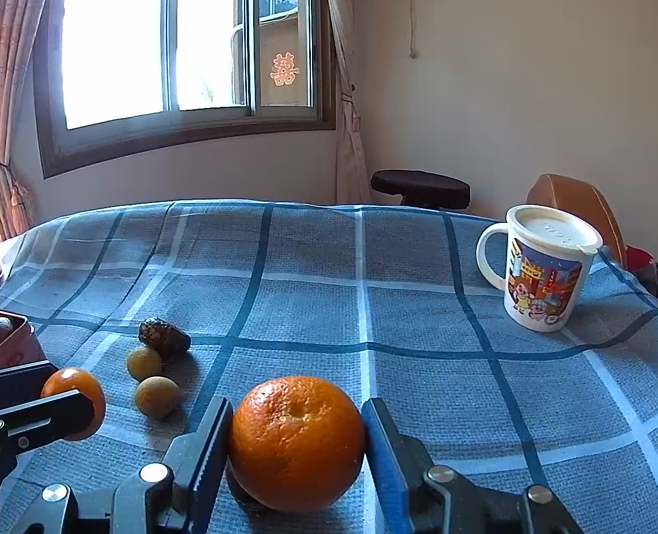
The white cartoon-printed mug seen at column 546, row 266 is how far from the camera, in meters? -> 0.255 meters.
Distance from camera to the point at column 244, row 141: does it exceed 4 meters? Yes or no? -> No.
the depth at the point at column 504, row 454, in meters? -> 0.166 meters.
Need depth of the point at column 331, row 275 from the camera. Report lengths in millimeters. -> 352 millimeters.
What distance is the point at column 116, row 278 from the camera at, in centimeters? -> 33.7 centimeters.
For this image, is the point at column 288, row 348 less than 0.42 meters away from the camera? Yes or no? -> Yes.
